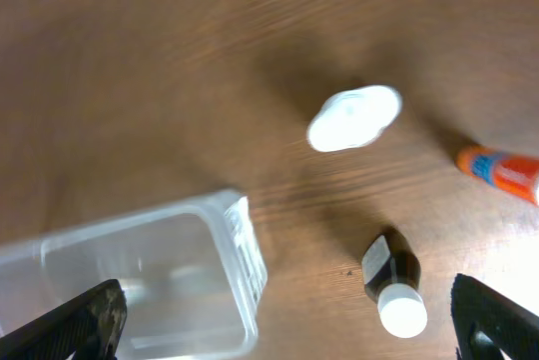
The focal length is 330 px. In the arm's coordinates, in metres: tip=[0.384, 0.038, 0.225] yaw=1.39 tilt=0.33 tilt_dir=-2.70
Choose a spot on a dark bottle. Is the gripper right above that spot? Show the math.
Dark bottle: at (390, 261)
Spot straight below the gripper: (323, 176)
Offset right in the picture ≈ 0.058 m
Offset up in the picture ≈ -0.056 m
Picture right, in the arm's axes = (cos(yaw), sin(yaw)) = (cos(1.39), sin(1.39)) = (0.180, 0.984)
Picture up, in the arm's axes = (-sin(yaw), cos(yaw)) = (-0.984, 0.180)
Move = offset right × picture right + offset up × picture up = 0.058 × (0.180, 0.984) + (-0.056) × (-0.984, 0.180) = (0.066, 0.047) m
Target = tip + move = (0.384, 0.038) + (0.066, 0.047) = (0.450, 0.085) m
Distance to move = √(0.066² + 0.047²) = 0.081 m
Lined up (within 0.02 m)? 0.081 ≥ 0.02, so no
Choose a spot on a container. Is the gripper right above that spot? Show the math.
Container: at (177, 249)
Spot straight below the gripper: (323, 176)
Offset right in the picture ≈ -0.164 m
Offset up in the picture ≈ -0.090 m
Picture right, in the arm's axes = (cos(yaw), sin(yaw)) = (cos(1.39), sin(1.39)) = (0.180, 0.984)
Picture up, in the arm's axes = (-sin(yaw), cos(yaw)) = (-0.984, 0.180)
Move = offset right × picture right + offset up × picture up = -0.164 × (0.180, 0.984) + (-0.090) × (-0.984, 0.180) = (0.059, -0.178) m
Target = tip + move = (0.384, 0.038) + (0.059, -0.178) = (0.443, -0.140) m
Distance to move = √(0.059² + (-0.178)²) = 0.188 m
Lined up (within 0.02 m)? 0.188 ≥ 0.02, so no
